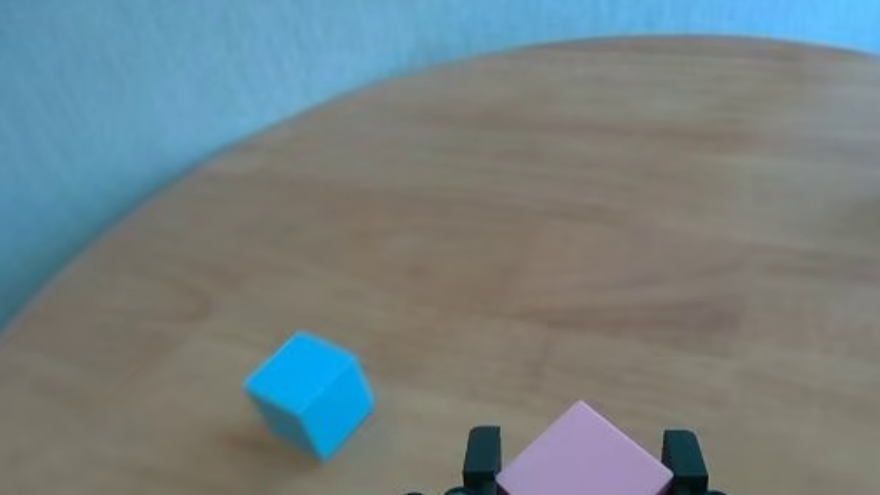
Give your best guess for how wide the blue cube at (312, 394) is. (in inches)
The blue cube at (312, 394): about 1.7 inches.

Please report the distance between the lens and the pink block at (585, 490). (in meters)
Roughly 0.160 meters.

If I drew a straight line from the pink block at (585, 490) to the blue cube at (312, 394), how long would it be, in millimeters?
It comes to 125 millimeters.

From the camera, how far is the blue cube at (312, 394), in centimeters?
Approximately 24.4 centimeters.

